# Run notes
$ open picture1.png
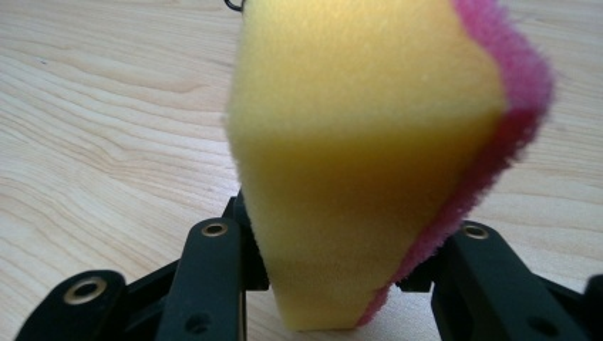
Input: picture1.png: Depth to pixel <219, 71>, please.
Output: 22.0 centimeters
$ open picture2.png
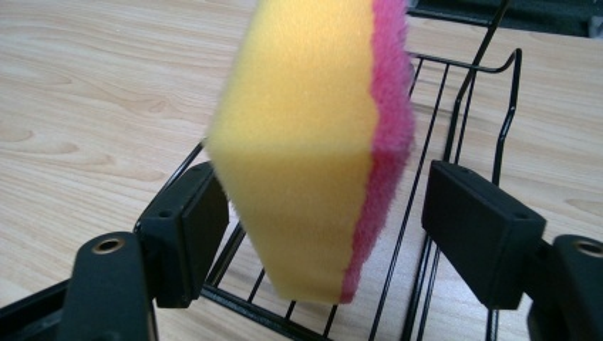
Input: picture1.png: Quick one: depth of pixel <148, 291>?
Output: 6.6 centimeters
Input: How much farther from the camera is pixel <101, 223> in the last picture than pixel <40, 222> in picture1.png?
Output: 4.8 centimeters
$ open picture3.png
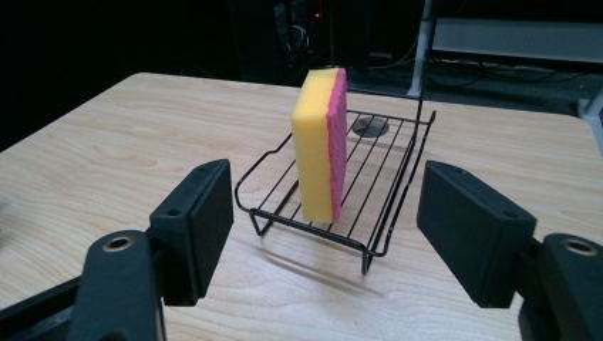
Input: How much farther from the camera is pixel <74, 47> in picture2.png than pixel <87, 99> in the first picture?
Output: 11.3 centimeters
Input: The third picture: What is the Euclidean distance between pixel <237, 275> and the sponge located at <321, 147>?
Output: 15.0 centimeters
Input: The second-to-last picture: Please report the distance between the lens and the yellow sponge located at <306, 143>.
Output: 4.4 centimeters
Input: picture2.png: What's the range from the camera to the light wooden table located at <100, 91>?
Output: 27.9 centimeters
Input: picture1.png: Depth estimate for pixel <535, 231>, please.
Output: 13.8 centimeters
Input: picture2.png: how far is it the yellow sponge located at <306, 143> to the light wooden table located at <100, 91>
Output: 30.6 centimeters
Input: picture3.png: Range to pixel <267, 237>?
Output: 30.7 centimeters
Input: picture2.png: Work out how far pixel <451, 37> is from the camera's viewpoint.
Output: 28.0 centimeters
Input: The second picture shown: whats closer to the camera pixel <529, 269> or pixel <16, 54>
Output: Pixel <529, 269>
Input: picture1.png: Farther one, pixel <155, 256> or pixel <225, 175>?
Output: Pixel <225, 175>
